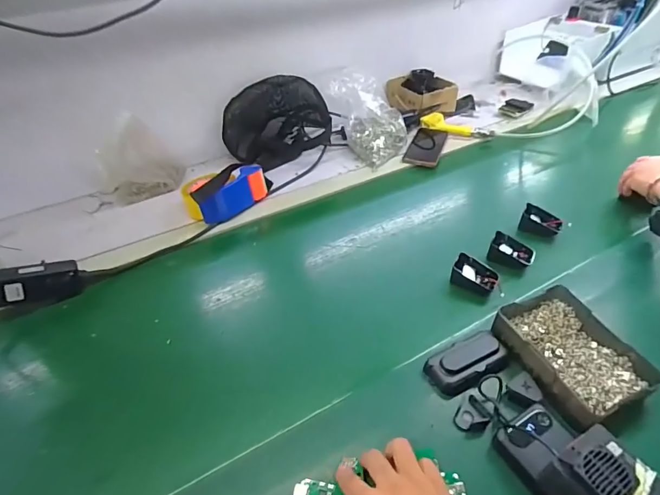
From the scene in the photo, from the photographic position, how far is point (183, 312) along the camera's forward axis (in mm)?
853

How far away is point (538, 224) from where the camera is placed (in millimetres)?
720

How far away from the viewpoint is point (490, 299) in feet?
2.032

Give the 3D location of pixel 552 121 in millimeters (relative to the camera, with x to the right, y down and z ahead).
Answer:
(597, -339, 1094)

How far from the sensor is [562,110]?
3.597 feet

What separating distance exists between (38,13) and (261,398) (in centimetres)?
95.7

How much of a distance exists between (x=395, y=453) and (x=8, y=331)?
612 millimetres

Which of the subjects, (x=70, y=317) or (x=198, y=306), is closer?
(x=70, y=317)

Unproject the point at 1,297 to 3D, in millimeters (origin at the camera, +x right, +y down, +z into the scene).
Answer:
(-489, 75, 609)

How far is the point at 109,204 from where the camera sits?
2.985 ft

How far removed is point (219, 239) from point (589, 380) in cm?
62.7

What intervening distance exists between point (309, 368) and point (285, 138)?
61.2 centimetres

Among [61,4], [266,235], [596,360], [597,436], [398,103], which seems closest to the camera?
[597,436]

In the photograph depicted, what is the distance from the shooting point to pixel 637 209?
0.792m

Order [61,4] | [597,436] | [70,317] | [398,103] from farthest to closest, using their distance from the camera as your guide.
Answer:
[398,103] > [70,317] > [61,4] > [597,436]

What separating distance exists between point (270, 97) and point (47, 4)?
1.432 feet

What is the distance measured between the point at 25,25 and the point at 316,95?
51.1 centimetres

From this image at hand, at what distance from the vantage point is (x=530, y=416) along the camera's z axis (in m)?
0.449

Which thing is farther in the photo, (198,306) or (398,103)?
(398,103)

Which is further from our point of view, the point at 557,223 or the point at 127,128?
the point at 127,128

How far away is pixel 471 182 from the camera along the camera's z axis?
1.015 m

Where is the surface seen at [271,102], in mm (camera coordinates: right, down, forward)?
(-135, -333, 938)

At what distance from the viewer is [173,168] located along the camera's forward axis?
90.0cm
